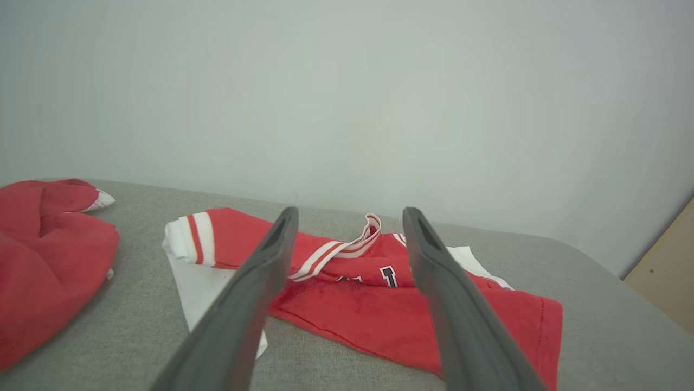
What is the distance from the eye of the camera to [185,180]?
0.541 metres

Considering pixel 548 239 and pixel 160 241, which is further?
pixel 548 239

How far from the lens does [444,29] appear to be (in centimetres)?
50.5

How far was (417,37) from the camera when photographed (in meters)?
0.502

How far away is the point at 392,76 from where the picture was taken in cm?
52.4

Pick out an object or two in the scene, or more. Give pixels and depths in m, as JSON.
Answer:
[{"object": "garment", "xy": [380, 315], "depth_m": 0.234}]

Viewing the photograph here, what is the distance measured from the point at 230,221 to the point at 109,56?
0.461 metres

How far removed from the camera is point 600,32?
568mm

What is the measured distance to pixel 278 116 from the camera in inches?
20.40

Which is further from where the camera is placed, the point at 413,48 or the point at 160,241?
the point at 413,48

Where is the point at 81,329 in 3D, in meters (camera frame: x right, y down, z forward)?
(-0.185, 0.099, 0.178)

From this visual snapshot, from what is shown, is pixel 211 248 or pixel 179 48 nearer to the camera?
pixel 211 248

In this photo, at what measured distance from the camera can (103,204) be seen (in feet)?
0.963

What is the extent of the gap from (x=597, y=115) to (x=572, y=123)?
8.3cm

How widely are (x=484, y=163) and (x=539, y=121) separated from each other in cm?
16.5

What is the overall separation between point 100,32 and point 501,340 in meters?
0.625

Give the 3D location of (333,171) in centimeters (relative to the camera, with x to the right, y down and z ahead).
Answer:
(-2.5, -3.8, 59.1)

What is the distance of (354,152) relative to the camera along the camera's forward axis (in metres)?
0.581
